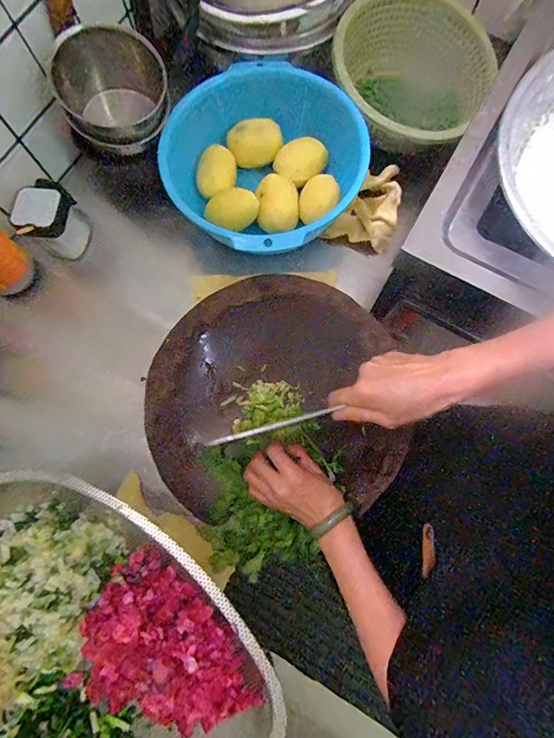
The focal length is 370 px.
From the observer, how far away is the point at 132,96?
62.2 centimetres

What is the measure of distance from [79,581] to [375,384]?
375 mm

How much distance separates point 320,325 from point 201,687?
45.5 cm

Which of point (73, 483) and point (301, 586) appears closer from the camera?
point (73, 483)

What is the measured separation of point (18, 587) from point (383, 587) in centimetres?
37.5

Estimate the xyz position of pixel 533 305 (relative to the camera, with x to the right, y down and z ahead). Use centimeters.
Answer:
(32.8, -8.1, 47.7)

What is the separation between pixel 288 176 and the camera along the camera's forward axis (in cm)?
63.4

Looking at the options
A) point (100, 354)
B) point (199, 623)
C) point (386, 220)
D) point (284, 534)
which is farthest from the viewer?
point (100, 354)

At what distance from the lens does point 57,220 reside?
22.87 inches

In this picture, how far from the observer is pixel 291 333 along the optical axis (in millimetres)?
577

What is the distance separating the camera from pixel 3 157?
23.16 inches

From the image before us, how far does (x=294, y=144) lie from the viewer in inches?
25.26

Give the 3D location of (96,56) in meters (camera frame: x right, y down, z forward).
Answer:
(-0.265, -0.458, 0.545)

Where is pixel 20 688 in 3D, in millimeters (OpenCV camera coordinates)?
(-274, 341, 397)

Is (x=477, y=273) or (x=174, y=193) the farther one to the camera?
(x=174, y=193)

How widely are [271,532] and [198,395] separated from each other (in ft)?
0.70

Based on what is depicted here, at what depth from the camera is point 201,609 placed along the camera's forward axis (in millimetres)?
384

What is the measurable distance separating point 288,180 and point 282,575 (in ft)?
1.98

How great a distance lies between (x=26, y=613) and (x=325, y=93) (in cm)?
79.2

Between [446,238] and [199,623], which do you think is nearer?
[199,623]

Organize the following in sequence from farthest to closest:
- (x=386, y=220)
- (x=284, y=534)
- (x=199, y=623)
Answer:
(x=386, y=220) > (x=284, y=534) > (x=199, y=623)

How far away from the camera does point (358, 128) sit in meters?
0.57

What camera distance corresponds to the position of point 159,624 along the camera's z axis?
36.6 centimetres
